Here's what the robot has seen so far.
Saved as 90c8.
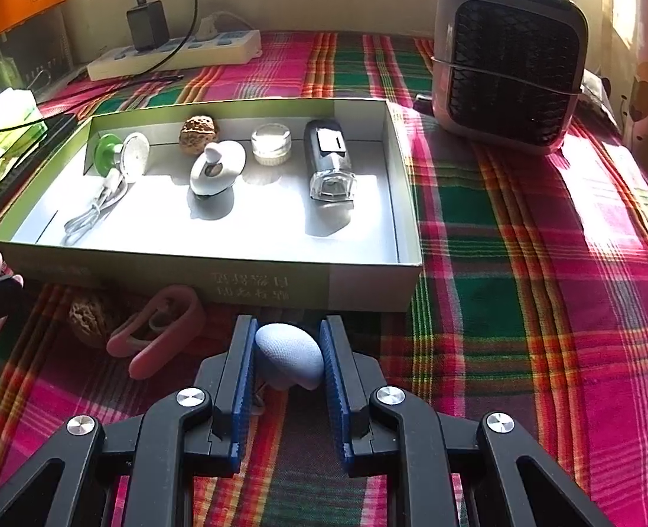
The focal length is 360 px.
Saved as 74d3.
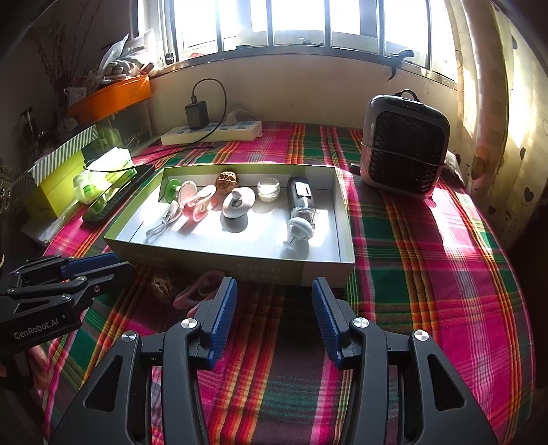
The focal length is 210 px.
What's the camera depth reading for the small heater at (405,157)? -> About 0.211 meters.
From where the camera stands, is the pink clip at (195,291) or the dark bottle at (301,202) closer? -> The pink clip.
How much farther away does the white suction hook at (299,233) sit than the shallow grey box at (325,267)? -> About 0.045 meters.
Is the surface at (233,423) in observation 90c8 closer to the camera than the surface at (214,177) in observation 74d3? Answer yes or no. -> Yes.
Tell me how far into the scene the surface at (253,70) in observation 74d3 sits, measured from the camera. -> About 0.420 meters.
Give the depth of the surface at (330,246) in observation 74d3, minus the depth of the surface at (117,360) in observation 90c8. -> 0.048 meters.
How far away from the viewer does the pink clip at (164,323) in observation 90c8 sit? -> About 0.151 meters.
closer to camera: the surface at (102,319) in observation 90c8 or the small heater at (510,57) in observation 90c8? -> The surface at (102,319) in observation 90c8.
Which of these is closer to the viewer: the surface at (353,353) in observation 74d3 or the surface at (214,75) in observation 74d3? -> The surface at (353,353) in observation 74d3.
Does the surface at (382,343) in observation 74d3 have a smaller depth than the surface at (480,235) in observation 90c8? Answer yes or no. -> Yes.
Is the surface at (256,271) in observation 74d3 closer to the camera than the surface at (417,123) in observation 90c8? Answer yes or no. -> Yes.
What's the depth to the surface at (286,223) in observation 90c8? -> About 0.205 meters.
